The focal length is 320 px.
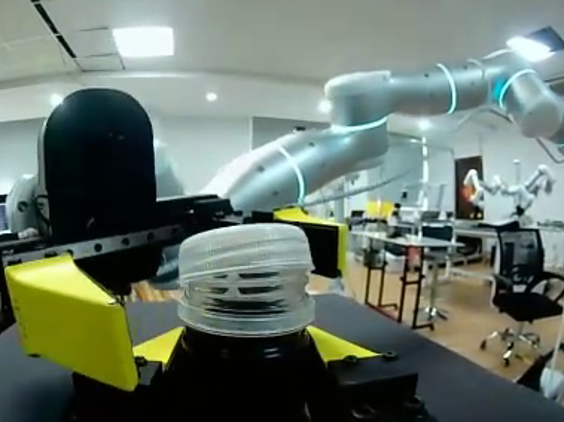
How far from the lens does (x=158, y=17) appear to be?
2.237 m

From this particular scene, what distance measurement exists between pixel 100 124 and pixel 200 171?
4932 millimetres

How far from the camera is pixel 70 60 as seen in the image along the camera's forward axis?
8.760 feet

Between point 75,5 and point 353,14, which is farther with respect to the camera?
point 353,14

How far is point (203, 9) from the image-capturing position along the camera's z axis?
7.349 ft

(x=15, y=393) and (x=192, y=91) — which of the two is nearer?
(x=15, y=393)

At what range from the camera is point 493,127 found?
4.661 metres

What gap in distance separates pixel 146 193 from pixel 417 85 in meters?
0.528

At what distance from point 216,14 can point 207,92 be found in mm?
1727

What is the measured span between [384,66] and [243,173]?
345.8 centimetres

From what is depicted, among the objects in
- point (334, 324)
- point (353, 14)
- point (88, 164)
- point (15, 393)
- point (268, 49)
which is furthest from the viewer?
point (268, 49)

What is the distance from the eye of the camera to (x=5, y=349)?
0.299 metres

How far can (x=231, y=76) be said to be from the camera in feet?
12.219

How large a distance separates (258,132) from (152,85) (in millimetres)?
1993

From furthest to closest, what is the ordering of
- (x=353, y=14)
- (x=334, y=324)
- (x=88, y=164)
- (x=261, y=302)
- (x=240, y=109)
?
(x=240, y=109)
(x=353, y=14)
(x=334, y=324)
(x=88, y=164)
(x=261, y=302)

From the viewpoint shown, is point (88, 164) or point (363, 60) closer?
point (88, 164)

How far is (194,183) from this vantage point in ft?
15.908

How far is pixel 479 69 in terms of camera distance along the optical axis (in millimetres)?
534

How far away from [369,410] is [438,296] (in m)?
3.827

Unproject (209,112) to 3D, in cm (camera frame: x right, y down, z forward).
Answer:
(-110.2, -154.1, 463.4)

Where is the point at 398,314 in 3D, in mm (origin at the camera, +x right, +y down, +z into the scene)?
(1086, 936, 2660)

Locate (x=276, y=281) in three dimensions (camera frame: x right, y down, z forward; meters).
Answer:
(-0.001, 0.019, 0.083)

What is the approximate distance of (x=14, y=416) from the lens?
18.3 cm
